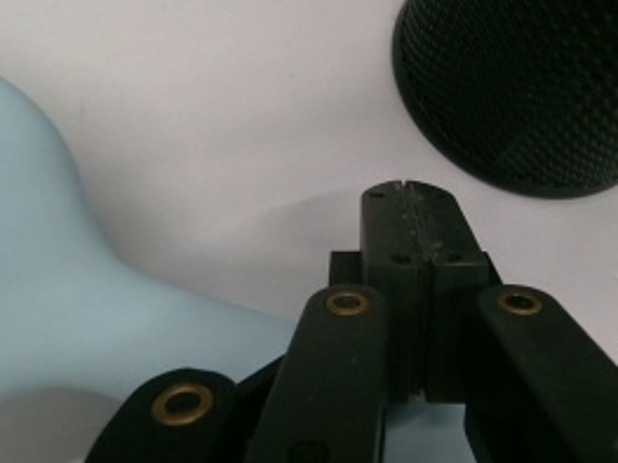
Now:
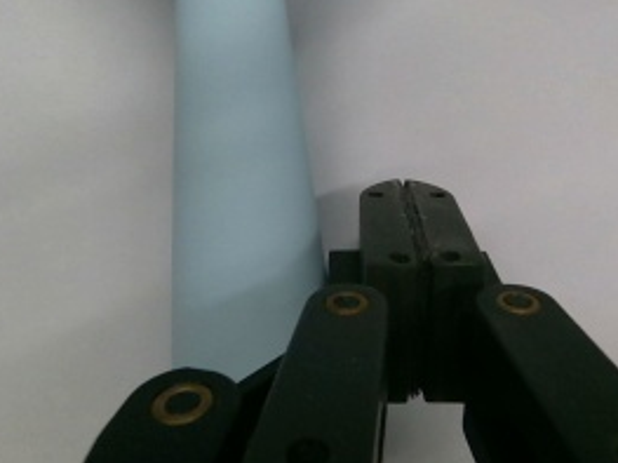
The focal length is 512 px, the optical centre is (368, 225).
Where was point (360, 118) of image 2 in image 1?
out of view
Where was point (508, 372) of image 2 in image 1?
on the gripper
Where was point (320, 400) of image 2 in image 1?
on the gripper
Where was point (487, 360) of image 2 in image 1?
on the gripper
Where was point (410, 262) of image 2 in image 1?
on the gripper
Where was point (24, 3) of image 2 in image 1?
out of view
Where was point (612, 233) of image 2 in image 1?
out of view
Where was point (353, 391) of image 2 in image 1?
on the gripper
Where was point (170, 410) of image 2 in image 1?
on the gripper
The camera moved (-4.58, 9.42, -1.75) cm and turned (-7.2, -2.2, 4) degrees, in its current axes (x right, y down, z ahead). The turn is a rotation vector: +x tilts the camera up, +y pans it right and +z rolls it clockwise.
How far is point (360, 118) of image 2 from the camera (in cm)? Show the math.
Match in image 1: out of view, so can't triangulate
Depth: about 12.2 cm
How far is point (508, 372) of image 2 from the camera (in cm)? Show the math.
Match in image 1: it moves with the camera, so can't triangulate
Depth: about 5.7 cm
